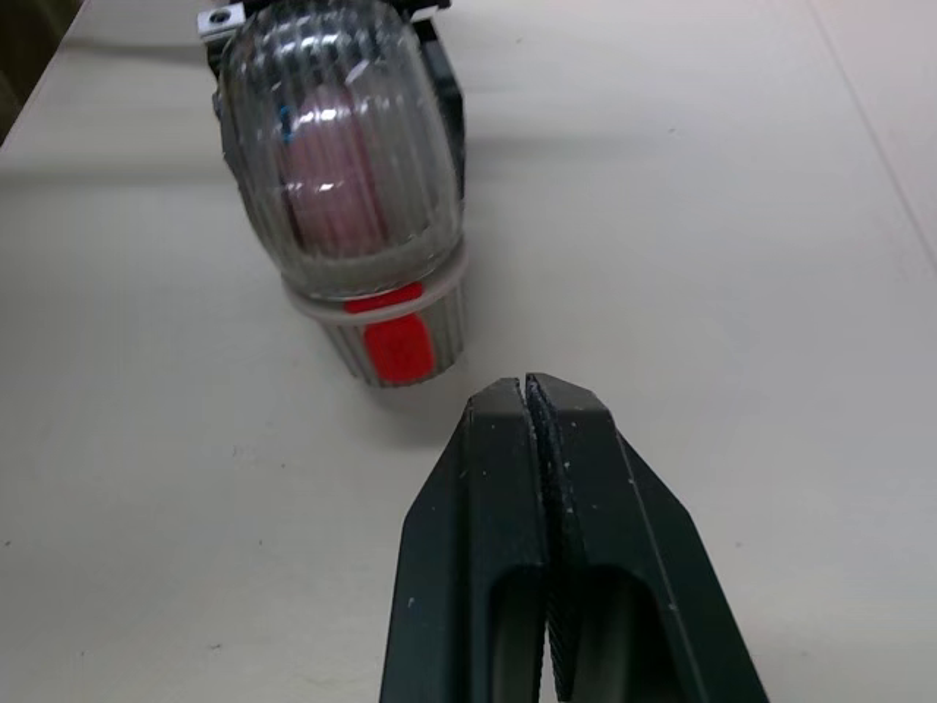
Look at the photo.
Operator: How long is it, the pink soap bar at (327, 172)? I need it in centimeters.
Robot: 3.3
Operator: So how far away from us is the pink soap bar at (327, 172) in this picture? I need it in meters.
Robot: 0.118
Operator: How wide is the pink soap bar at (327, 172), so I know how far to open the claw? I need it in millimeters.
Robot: 18
